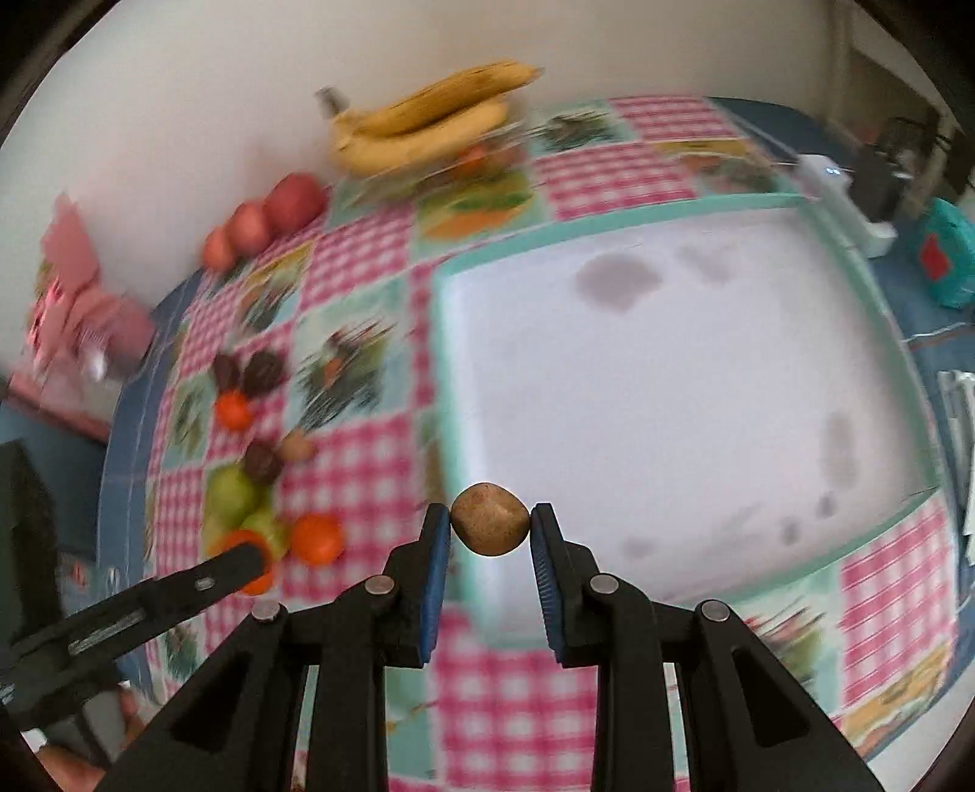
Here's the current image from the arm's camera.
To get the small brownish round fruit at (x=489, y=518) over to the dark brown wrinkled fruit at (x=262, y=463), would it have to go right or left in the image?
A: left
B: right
A
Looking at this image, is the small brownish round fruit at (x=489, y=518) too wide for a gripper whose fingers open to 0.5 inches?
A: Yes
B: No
A
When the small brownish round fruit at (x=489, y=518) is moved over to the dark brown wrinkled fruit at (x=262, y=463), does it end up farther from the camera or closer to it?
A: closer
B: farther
B
